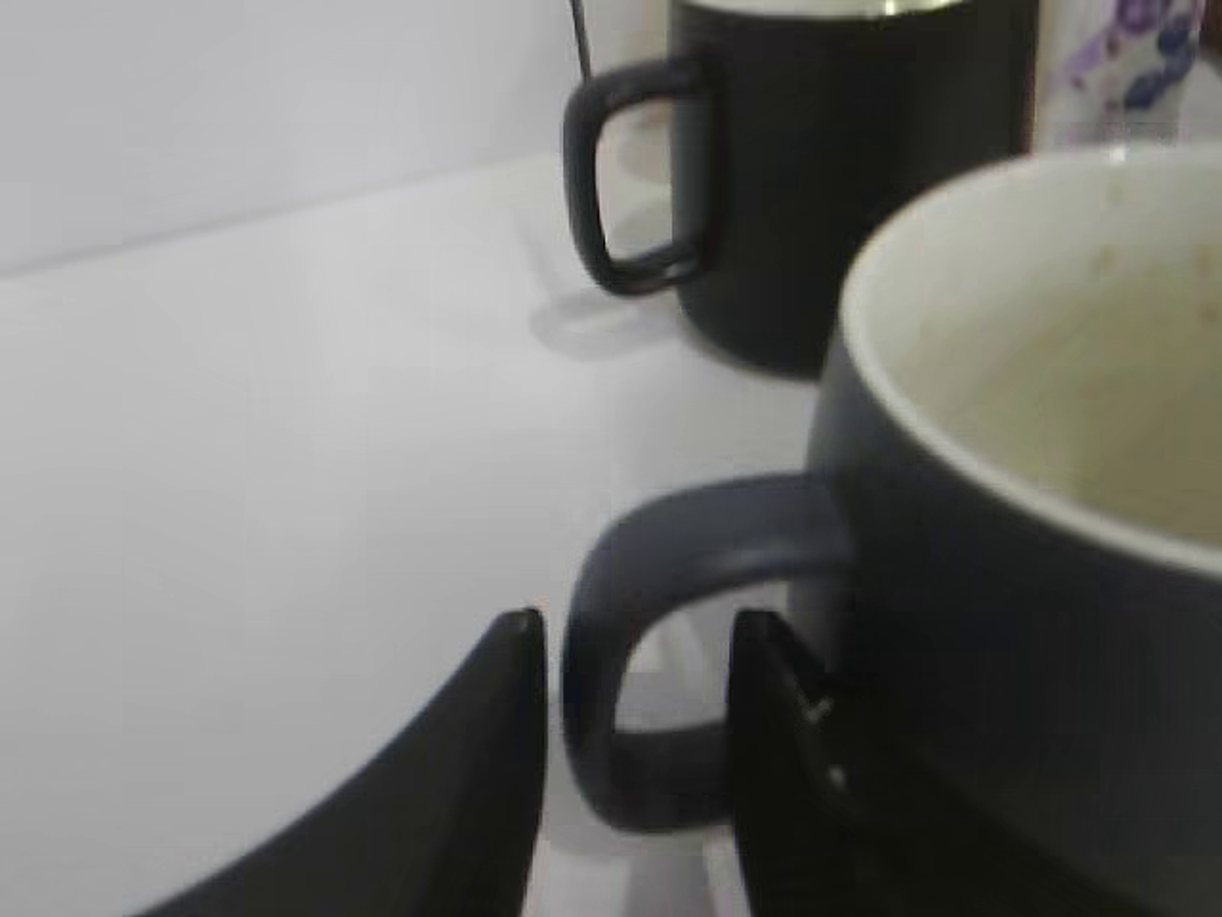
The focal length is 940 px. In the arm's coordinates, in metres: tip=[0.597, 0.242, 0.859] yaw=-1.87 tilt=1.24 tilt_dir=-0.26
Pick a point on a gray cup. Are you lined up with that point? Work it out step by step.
Gray cup: at (1032, 554)
Spot straight below the gripper: (632, 704)
Error right in the picture ~ 0.041 m
Error up in the picture ~ -0.009 m (measured parallel to the ground, though from here the point appears above the landing spot)
Picture right, in the arm's axes = (cos(yaw), sin(yaw)) = (cos(-1.87), sin(-1.87)) = (-0.295, -0.956)
Picture up, in the arm's axes = (-sin(yaw), cos(yaw)) = (0.956, -0.295)
Move = error right * picture right + error up * picture up = 0.041 * (-0.295, -0.956) + (-0.009) * (0.956, -0.295) = (-0.021, -0.037) m
New position = tip + move = (0.597, 0.242) + (-0.021, -0.037) = (0.576, 0.205) m
Distance to move = sqrt((-0.021)**2 + (-0.037)**2) = 0.043 m
Lined up (within 0.02 m)? 0.043 >= 0.02, so no
